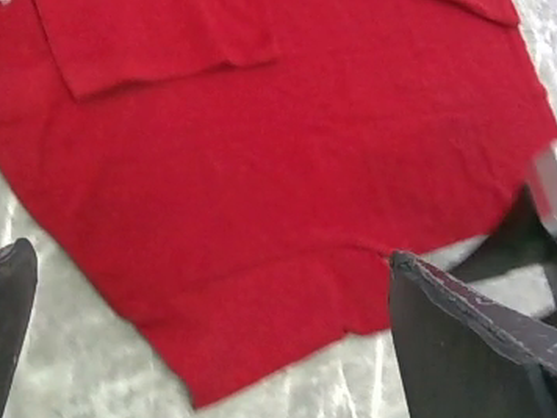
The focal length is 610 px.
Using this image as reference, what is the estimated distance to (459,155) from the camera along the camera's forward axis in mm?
598

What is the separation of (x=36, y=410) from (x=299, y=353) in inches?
7.00

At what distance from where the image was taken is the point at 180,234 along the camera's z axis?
38.9 centimetres

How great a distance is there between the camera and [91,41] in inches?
15.09

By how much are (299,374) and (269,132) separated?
0.573ft

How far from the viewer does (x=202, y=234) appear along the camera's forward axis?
1.310 feet

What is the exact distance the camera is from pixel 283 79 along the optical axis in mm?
483

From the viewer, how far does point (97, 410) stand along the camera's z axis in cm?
33.4

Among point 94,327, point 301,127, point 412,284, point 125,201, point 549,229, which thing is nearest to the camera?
point 412,284

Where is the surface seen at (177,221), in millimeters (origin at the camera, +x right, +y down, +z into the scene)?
(-65, 8, 390)

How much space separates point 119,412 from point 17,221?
0.398ft

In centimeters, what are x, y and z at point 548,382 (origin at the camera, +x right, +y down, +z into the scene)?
(3.3, 2.1, 7.8)

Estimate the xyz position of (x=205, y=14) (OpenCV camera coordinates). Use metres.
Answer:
(-0.054, -0.144, 0.448)

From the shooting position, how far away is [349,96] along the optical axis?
1.708ft

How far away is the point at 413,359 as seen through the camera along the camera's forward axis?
13.0 centimetres

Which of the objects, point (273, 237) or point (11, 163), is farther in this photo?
point (273, 237)

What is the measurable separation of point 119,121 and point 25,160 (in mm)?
67

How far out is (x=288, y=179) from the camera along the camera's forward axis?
1.495 feet

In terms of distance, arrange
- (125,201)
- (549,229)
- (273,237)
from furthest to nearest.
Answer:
(273,237)
(125,201)
(549,229)

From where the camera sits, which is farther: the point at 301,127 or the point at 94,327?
the point at 301,127

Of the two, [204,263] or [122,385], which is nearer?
[122,385]

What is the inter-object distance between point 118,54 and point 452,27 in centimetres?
40.2

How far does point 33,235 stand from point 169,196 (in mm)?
90
